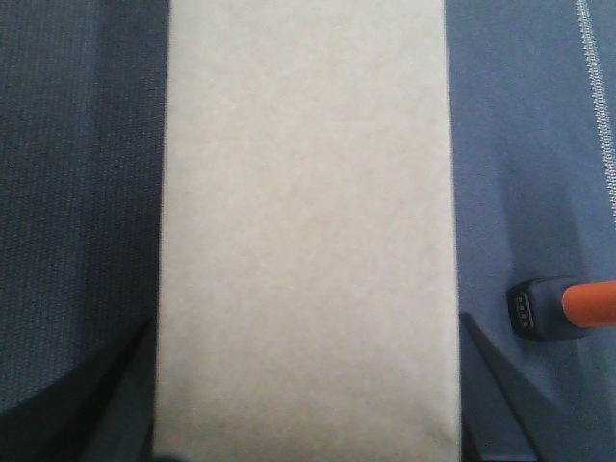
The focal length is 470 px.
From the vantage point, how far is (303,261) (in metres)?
0.073

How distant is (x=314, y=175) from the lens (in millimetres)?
75

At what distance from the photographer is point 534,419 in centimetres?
6.8

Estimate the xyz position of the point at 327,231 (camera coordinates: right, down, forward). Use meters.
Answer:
(0.004, 0.003, 0.073)

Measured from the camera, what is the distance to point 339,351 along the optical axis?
71 mm

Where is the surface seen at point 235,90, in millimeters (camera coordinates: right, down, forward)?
(-10, -20, 78)

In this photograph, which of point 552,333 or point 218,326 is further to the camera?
point 552,333

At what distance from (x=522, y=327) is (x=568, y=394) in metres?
0.074

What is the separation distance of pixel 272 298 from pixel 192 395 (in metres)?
0.018

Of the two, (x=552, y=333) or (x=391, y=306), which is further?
(x=552, y=333)

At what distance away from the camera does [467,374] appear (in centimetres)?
7.9

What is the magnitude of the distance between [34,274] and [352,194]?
0.135 meters

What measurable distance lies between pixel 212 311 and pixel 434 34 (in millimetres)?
58

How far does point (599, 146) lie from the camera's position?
45.0cm

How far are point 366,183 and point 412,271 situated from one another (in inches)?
0.60

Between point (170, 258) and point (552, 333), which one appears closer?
point (170, 258)

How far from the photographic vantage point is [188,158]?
7.7cm

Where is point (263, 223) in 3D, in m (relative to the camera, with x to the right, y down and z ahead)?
(-0.006, 0.002, 0.074)

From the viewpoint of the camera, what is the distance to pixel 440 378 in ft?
0.231

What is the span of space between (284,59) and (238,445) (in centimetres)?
6.0

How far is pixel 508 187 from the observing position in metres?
0.342
